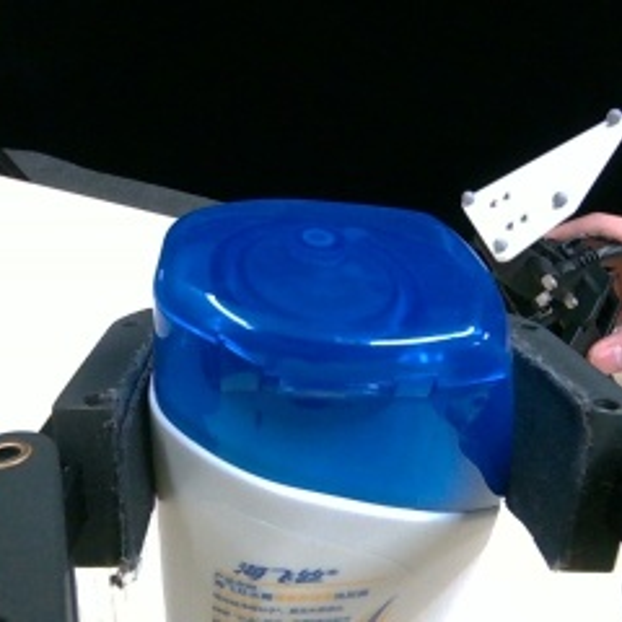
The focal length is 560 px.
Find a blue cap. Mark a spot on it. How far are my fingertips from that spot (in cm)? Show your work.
Where the fingertips would meet: pixel (323, 343), depth ≈ 11.2 cm
Blue cap: pixel (335, 356), depth ≈ 6.7 cm
Ahead = object depth - fingertip depth = 6.7 - 11.2 = -4.5 cm
Right of the fingertips ≈ -0.3 cm
Down from the fingertips ≈ -0.1 cm
Total distance = sqrt(ahead^2 + right^2 + down^2) = sqrt((-4.5)^2 + (-0.3)^2 + (-0.1)^2) = 4.5 cm
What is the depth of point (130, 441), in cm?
7.6
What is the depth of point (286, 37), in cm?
103.3
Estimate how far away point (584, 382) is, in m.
0.08
